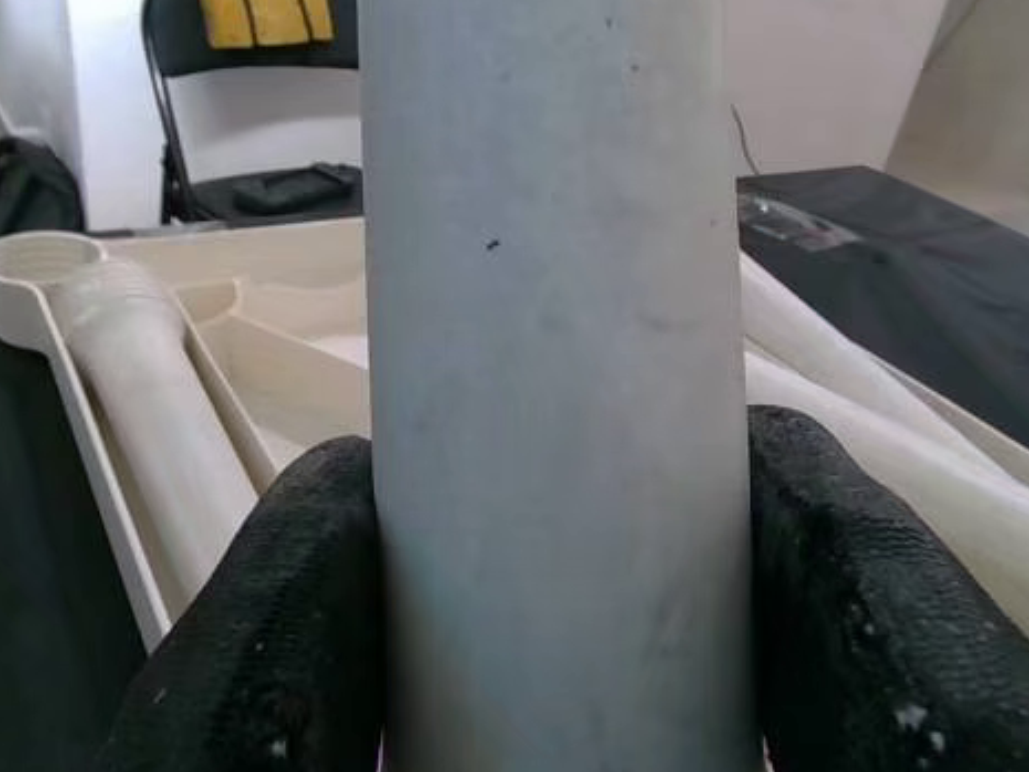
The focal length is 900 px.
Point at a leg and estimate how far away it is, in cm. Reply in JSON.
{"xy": [545, 370], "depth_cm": 7.2}
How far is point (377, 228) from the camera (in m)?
0.083
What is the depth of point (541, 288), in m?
0.073
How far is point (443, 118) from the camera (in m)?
0.076
